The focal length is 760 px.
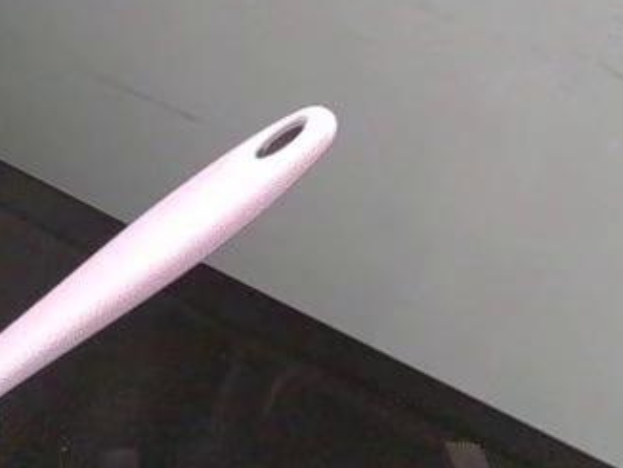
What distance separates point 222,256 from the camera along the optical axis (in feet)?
2.519

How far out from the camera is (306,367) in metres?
0.371

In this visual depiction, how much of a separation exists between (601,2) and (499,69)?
0.294 feet

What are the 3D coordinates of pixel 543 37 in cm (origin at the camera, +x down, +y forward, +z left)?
(-15.9, 61.7, -18.6)

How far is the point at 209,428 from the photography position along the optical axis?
12.61 inches

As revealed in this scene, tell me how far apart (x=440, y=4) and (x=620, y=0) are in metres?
0.135

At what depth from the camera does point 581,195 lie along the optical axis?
0.662 metres

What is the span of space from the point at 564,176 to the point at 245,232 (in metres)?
0.298

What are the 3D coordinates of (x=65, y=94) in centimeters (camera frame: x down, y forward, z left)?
(-14.1, 73.4, 24.8)

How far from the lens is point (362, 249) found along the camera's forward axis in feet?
2.391

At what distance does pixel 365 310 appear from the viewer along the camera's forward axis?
0.755 m

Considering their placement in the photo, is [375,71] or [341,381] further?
[375,71]

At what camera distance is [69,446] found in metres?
0.290

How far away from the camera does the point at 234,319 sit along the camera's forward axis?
1.239 feet

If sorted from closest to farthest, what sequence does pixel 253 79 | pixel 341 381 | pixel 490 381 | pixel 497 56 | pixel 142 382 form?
1. pixel 142 382
2. pixel 341 381
3. pixel 497 56
4. pixel 253 79
5. pixel 490 381

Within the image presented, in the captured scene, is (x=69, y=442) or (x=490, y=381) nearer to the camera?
(x=69, y=442)

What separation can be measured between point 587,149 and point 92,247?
1.445 feet

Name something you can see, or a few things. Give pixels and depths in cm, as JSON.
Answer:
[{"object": "spoon handle", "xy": [71, 329], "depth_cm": 14.0}]
